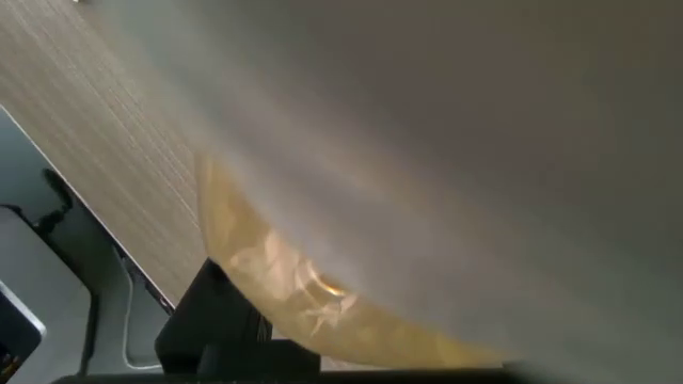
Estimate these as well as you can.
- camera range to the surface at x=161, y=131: 36 centimeters.
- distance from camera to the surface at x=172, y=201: 34 centimeters.
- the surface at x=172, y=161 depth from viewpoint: 35 centimeters.
